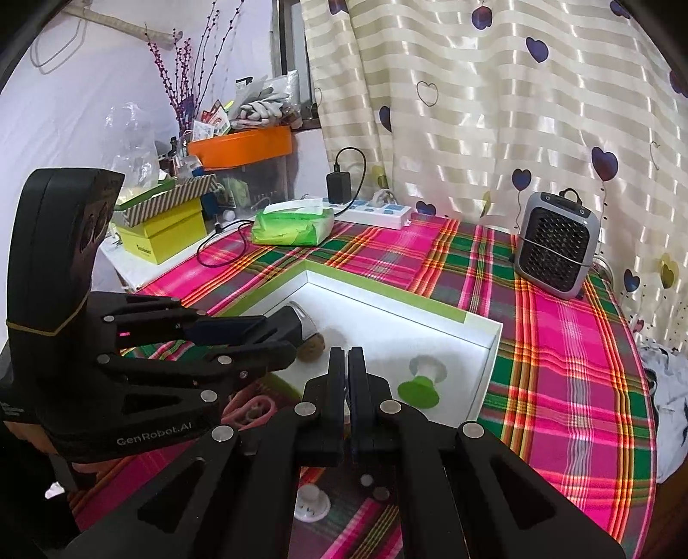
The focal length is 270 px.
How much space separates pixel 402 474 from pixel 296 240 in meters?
0.401

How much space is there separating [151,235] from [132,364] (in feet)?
1.484

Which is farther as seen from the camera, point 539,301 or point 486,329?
point 539,301

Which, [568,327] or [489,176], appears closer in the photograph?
[568,327]

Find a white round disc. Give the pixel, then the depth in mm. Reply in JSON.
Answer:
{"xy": [311, 501], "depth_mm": 123}

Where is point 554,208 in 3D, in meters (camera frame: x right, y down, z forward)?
(0.273, -0.103, 0.248)

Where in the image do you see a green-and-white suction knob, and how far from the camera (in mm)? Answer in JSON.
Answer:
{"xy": [419, 387], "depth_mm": 179}

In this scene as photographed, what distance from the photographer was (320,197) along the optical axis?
0.693m

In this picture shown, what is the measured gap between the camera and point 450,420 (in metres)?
0.176

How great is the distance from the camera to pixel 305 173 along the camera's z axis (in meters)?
0.671

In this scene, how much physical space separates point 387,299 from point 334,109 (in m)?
0.471

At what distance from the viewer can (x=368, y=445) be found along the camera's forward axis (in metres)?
0.066

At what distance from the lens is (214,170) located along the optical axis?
55.1cm

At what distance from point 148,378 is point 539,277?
1.373ft

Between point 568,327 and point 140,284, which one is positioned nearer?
point 568,327

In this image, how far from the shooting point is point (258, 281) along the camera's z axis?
36.2 centimetres

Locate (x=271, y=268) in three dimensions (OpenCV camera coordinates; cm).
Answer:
(-10.6, -3.1, 38.8)

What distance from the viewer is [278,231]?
17.22 inches

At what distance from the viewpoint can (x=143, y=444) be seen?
0.204ft
